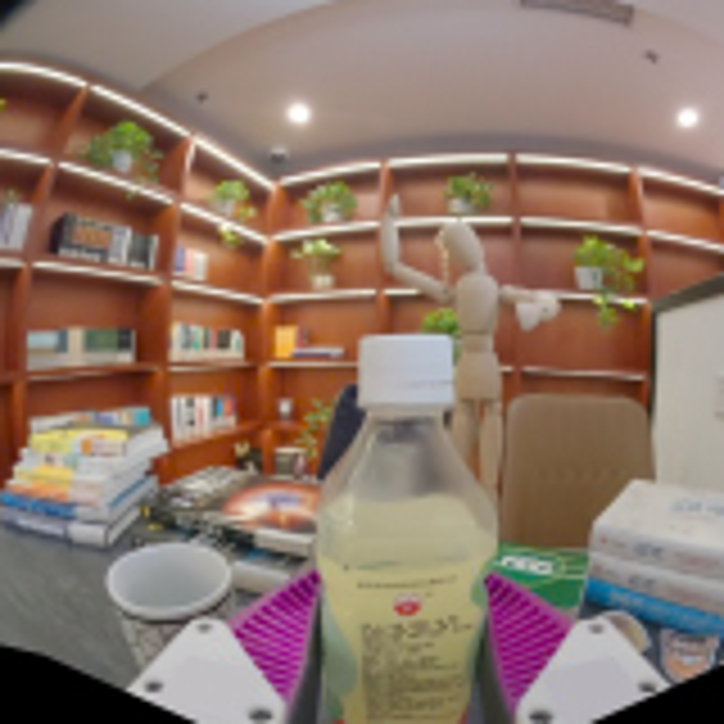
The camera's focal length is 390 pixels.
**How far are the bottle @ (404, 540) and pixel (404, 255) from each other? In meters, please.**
2.350

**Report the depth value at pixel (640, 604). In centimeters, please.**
21.2

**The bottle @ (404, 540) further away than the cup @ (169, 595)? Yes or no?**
No

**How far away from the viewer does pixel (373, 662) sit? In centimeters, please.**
9.0

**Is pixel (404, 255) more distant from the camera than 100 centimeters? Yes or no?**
Yes

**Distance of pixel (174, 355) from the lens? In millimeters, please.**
1908

